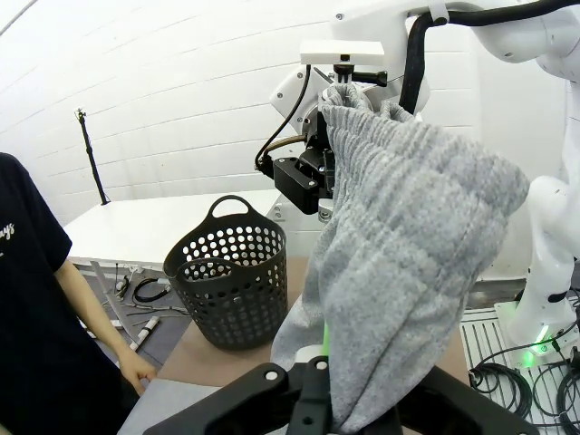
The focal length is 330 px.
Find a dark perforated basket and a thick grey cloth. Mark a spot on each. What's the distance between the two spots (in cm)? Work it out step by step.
Dark perforated basket: pixel (245, 283), depth ≈ 52.8 cm
Thick grey cloth: pixel (426, 201), depth ≈ 6.7 cm
Difference in the image plane ≈ 14.6 cm
Depth difference = 52.8 − 6.7 = 46.1 cm
Straight-line distance = √(difference in the image plane² + depth difference²) = √(14.6² + 46.1²) = 48.4 cm
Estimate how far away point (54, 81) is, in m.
1.823
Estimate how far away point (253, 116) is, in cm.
169.0
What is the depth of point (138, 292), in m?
2.301
